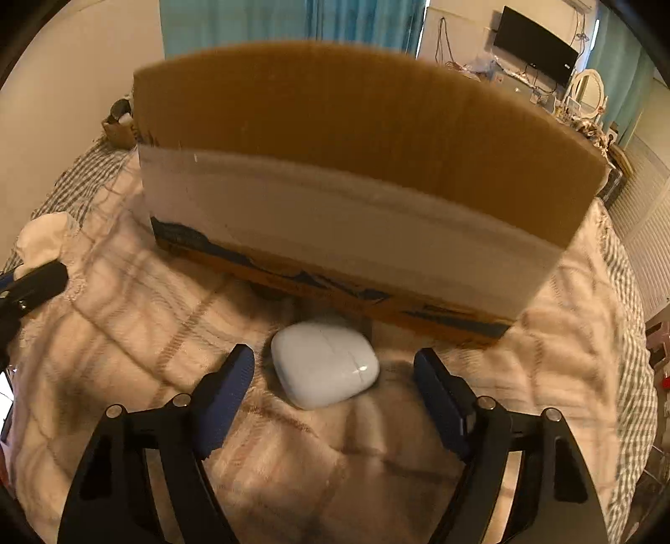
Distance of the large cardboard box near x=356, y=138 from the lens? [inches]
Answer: 2.6 inches
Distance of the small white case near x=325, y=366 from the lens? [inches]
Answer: 4.3 inches
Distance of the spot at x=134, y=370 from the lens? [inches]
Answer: 3.7 inches
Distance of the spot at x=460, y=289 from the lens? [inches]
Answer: 3.7 inches
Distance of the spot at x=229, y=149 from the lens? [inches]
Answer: 3.0 inches
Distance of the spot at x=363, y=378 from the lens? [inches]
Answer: 4.3 inches
